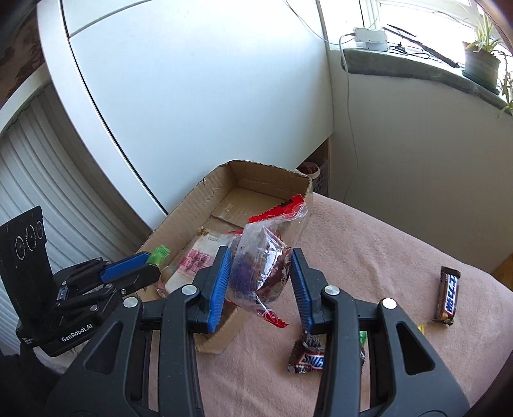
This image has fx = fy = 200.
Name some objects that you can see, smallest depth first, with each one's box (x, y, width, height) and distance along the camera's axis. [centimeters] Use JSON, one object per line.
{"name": "brown snickers bar", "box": [288, 331, 38, 43], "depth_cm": 15.4}
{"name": "cardboard box", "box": [138, 161, 175, 192], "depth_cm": 36.8}
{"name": "plastic basket", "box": [312, 160, 17, 36], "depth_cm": 83.0}

